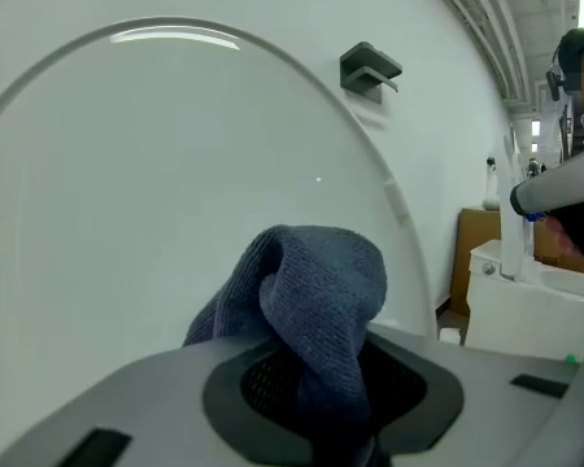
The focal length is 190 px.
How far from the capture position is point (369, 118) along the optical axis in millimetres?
491

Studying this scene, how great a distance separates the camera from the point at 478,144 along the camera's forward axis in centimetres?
98.9

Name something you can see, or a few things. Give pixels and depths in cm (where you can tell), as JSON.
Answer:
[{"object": "cloth", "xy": [308, 288], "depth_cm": 7.1}, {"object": "raised toilet lid", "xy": [146, 174]}]

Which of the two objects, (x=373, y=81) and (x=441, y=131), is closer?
(x=373, y=81)

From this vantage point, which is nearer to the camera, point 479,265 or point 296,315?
point 296,315

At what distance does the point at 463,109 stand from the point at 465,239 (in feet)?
2.821

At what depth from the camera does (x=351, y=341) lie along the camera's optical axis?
0.065m

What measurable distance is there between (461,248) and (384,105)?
0.897 metres

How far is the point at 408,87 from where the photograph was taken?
556 millimetres

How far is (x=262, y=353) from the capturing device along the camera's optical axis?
68mm

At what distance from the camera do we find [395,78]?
520mm

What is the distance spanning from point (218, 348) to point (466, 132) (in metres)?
1.538

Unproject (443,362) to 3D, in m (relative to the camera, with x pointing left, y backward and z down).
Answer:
(-0.050, -0.048, 0.046)

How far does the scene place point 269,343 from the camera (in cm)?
7.6

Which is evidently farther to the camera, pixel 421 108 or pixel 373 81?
pixel 421 108

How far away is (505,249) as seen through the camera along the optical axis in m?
0.417

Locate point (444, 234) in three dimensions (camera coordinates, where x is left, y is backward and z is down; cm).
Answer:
(-75.5, -79.4, 0.6)

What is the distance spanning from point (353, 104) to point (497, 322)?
91.9cm
